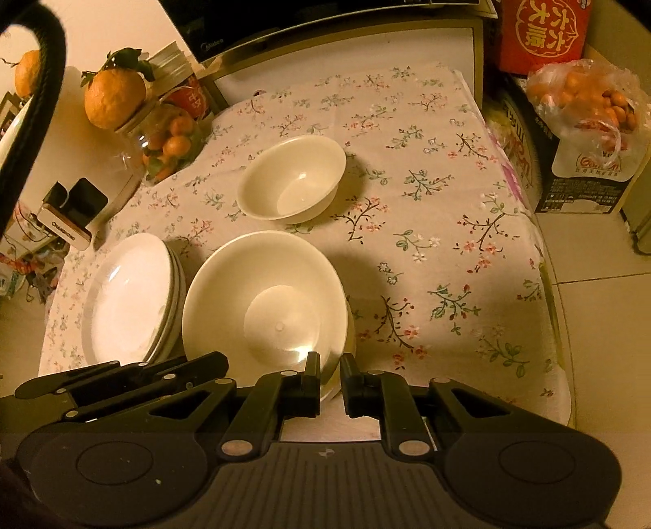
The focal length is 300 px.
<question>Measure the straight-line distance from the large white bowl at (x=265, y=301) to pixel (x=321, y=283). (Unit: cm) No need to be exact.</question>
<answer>About 5 cm.</answer>
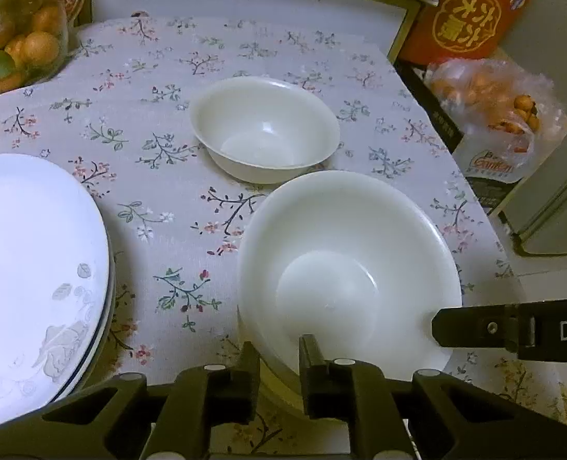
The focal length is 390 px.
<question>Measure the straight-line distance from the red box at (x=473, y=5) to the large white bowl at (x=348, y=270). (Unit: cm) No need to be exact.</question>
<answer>About 71 cm.</answer>
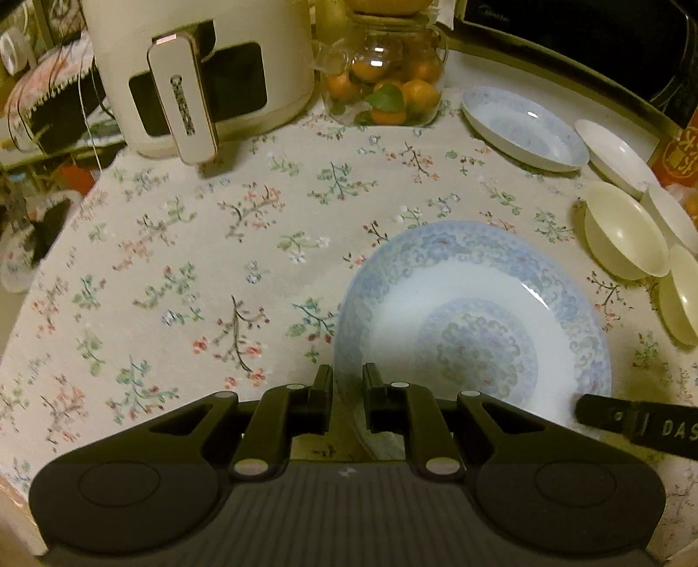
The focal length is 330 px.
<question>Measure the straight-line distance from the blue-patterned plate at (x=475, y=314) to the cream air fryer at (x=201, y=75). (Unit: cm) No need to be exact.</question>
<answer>About 26 cm.</answer>
